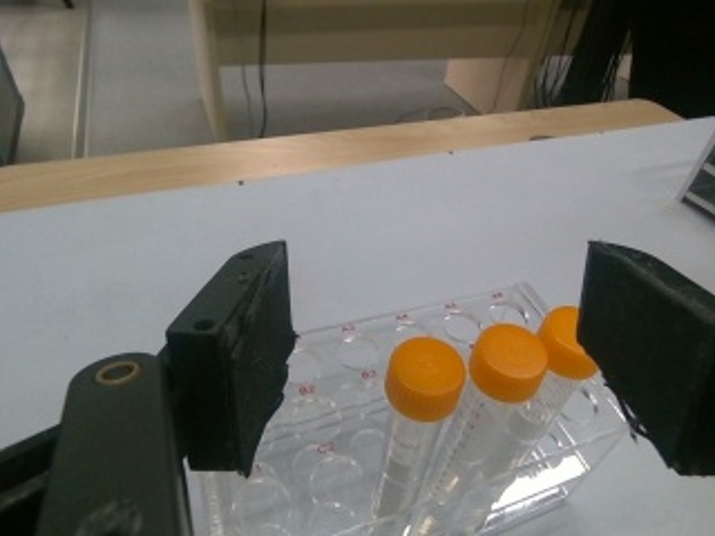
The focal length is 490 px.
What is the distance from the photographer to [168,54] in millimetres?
2362

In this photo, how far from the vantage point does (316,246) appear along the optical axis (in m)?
0.35

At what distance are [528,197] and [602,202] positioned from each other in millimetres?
70

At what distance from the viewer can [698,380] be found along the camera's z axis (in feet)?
0.22

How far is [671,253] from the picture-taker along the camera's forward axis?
372 mm

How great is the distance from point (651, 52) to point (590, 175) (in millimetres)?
1174

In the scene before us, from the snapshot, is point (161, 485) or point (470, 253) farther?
point (470, 253)

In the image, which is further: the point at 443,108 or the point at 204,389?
the point at 443,108

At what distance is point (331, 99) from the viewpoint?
2081 millimetres

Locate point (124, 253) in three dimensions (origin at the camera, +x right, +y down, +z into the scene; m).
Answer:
(-0.153, -0.010, 0.329)

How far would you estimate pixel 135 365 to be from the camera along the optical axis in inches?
2.85

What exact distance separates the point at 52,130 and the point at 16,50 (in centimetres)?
83.2

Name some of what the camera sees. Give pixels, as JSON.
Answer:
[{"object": "clear rack", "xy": [360, 447]}]

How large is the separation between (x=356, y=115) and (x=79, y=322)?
1.84 metres

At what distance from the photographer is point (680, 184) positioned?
1.478 ft

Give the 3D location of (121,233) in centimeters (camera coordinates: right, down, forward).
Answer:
(-16.2, -2.4, 34.3)

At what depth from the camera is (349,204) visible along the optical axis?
15.32 inches

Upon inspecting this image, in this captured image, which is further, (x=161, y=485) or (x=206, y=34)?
(x=206, y=34)
